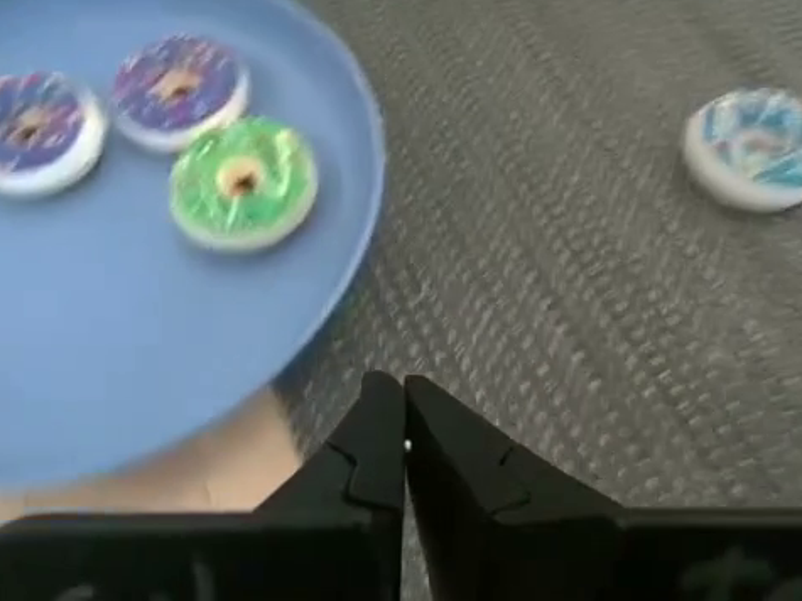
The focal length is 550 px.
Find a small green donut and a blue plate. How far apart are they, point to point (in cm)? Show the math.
Small green donut: pixel (243, 171), depth ≈ 18.1 cm
Blue plate: pixel (37, 340), depth ≈ 16.8 cm
Gap across the image ≈ 8.2 cm
Depth gap = 18.1 − 16.8 = 1.3 cm
Total distance = √(gap across the image² + depth gap²) = √(8.2² + 1.3²) = 8.3 cm
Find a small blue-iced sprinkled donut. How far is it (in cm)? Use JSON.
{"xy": [31, 120], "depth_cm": 19.2}
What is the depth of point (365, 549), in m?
0.035
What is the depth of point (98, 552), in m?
0.035
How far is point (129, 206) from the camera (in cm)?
19.2
